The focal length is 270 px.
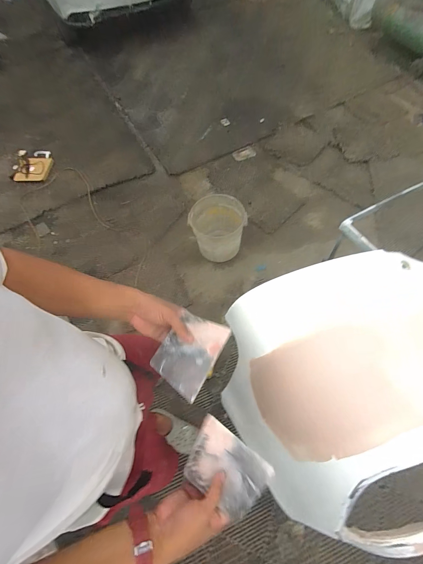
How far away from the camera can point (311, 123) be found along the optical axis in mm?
2247

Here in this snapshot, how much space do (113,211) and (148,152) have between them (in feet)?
2.05

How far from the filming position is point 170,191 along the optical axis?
6.497 ft

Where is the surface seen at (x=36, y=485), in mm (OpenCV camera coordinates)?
(-164, 190, 259)

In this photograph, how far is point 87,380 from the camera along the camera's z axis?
0.36m

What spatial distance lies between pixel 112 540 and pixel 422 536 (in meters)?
0.45

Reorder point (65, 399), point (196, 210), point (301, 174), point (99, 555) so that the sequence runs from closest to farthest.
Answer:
point (65, 399)
point (99, 555)
point (196, 210)
point (301, 174)

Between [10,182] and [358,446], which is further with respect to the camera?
[10,182]

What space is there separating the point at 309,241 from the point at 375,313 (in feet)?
4.02

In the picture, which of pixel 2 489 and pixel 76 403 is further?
pixel 76 403

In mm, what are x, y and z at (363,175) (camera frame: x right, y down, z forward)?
(1142, -806, 1985)

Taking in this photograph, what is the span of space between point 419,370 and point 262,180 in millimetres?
1761

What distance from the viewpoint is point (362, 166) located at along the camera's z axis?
2.02 meters

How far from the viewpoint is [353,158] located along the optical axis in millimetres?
2037

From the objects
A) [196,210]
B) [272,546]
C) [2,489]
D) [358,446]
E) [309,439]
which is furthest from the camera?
[196,210]

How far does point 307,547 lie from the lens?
3.560ft

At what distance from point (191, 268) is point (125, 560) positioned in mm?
1443

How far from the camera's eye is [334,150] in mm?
2057

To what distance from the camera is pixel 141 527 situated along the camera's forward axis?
0.39m

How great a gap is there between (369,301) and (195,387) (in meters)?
0.39

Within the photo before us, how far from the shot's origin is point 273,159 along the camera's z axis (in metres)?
2.14

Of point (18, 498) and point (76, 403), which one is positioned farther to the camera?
point (76, 403)

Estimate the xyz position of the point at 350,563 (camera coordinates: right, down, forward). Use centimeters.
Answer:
(54.5, 109.4, 103.7)
